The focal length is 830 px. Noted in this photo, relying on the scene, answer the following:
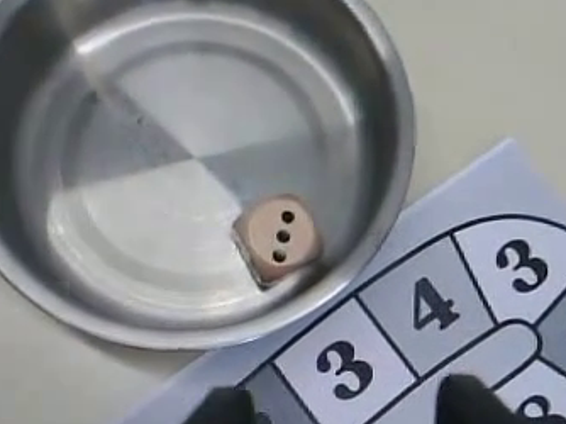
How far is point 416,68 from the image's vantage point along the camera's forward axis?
0.385 m

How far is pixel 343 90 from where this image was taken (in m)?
0.373

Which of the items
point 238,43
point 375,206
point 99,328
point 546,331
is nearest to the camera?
point 99,328

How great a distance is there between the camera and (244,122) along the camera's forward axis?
37.1cm

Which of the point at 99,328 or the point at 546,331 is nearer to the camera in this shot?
the point at 99,328

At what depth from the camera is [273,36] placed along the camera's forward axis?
381 millimetres

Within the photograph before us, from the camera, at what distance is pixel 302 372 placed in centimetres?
34.2

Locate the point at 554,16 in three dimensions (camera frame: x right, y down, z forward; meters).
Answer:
(0.128, -0.092, 0.395)

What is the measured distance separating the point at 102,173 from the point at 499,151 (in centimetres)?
17.4

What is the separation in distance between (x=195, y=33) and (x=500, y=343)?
7.52 inches

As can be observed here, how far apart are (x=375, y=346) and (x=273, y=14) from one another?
15.3 centimetres

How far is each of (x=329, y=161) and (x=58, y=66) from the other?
0.123 metres

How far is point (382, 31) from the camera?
34.0cm

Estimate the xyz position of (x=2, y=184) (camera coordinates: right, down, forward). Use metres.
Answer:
(-0.112, -0.011, 0.340)

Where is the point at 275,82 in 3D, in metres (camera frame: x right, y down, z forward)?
(-0.003, -0.058, 0.377)

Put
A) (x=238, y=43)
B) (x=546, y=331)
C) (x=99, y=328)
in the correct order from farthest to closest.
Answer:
(x=238, y=43) → (x=546, y=331) → (x=99, y=328)

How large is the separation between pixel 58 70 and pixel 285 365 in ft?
0.523

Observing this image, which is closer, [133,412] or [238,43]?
[133,412]

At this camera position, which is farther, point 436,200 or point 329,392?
point 436,200

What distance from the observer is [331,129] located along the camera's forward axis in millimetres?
370

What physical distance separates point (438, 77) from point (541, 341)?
128mm

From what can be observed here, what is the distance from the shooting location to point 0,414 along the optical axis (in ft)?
1.102

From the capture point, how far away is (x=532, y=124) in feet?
1.237
